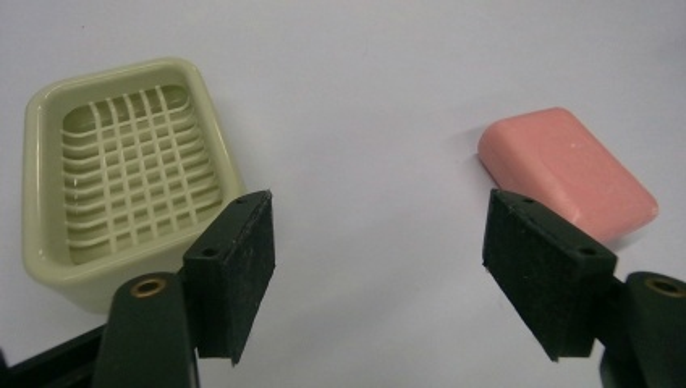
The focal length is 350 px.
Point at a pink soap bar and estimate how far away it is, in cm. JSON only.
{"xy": [546, 160], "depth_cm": 17.3}
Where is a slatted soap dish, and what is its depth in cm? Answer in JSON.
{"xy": [131, 180], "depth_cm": 17.0}
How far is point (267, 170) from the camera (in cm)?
19.7
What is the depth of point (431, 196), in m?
0.192
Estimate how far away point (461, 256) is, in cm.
17.3
